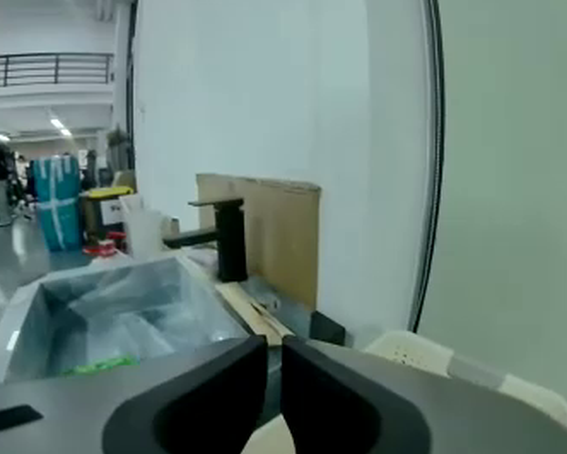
What's the camera's distance to the sink located at (96,304)?
=> Roughly 21.4 inches
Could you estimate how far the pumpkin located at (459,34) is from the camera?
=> No pumpkin in view, so I can't say.
